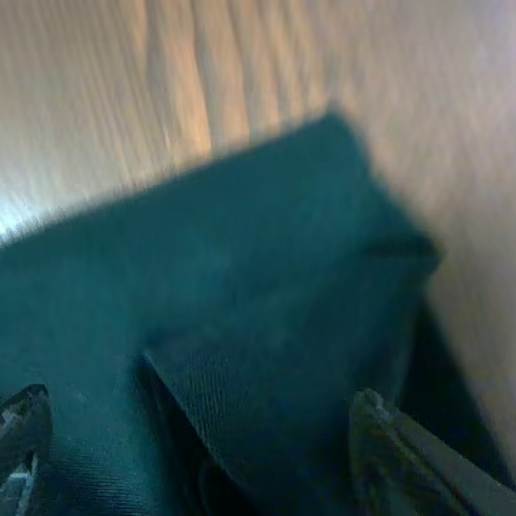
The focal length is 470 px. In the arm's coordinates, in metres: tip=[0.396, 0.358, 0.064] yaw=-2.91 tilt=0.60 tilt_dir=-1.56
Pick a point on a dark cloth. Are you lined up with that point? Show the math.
Dark cloth: at (202, 308)
Going straight down, the gripper lands at: (174, 388)
Offset right in the image: about 0.010 m
Offset up in the image: about 0.026 m
Image right, in the arm's axes = (cos(yaw), sin(yaw)) = (cos(-2.91), sin(-2.91)) = (-0.973, -0.230)
Image up, in the arm's axes = (-sin(yaw), cos(yaw)) = (0.230, -0.973)
Move = offset right * image right + offset up * image up = 0.010 * (-0.973, -0.230) + 0.026 * (0.230, -0.973) = (-0.004, -0.028) m
Target = tip + move = (0.396, 0.358) + (-0.004, -0.028) = (0.392, 0.330) m
Distance to move = sqrt((-0.004)^2 + (-0.028)^2) = 0.028 m
Lined up (within 0.02 m)? 0.028 >= 0.02, so no
